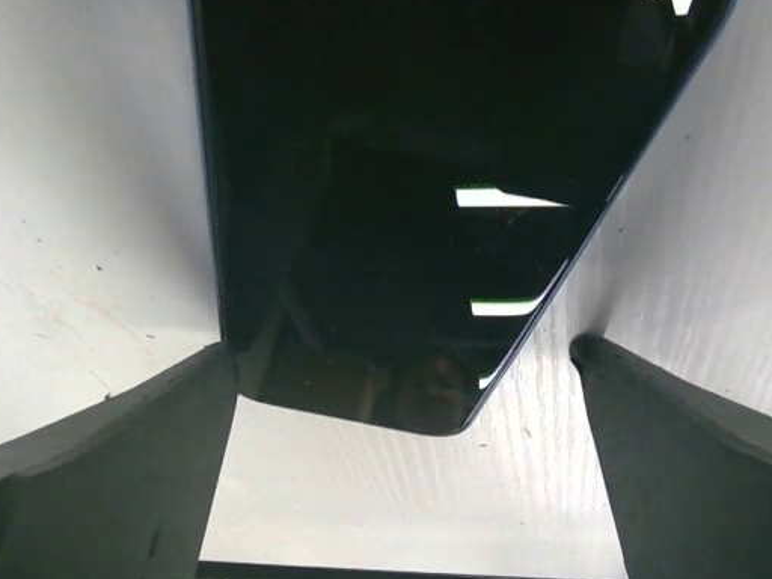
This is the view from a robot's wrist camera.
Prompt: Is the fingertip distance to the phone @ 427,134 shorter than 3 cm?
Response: No.

